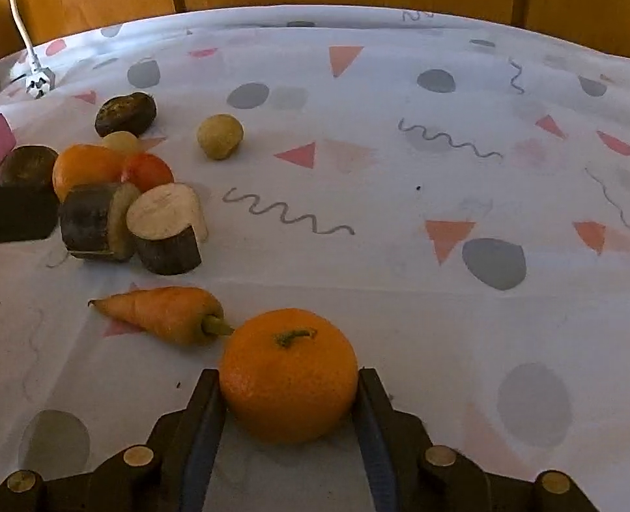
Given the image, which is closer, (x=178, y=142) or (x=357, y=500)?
(x=357, y=500)

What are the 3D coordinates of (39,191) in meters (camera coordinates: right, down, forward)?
(-0.091, -0.023, 0.109)

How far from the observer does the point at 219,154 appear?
21.4cm

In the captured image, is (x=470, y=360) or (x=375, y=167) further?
(x=375, y=167)

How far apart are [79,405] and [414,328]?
123mm

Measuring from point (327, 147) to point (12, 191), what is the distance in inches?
6.56

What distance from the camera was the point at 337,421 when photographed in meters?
0.101

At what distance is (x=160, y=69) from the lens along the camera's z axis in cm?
28.2

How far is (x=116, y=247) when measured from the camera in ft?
0.498

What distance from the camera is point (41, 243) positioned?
0.172 metres

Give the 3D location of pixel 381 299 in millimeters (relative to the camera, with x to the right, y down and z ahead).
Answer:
(25, 16, 149)

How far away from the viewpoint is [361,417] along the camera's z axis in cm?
9.8

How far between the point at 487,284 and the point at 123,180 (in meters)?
0.171

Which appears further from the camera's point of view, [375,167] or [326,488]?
[375,167]

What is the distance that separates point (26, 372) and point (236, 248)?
0.104 metres

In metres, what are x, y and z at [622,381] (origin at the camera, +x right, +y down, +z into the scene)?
(0.122, 0.047, 0.117)

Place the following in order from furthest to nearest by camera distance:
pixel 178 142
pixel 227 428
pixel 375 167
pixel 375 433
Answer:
pixel 178 142, pixel 375 167, pixel 227 428, pixel 375 433

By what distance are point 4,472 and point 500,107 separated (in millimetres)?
344

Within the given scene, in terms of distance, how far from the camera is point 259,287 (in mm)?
155

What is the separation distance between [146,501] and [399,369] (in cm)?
9.2

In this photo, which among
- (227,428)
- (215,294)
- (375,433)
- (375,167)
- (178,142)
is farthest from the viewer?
(178,142)

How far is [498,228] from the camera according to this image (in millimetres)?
175

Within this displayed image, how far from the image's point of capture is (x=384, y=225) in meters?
0.178
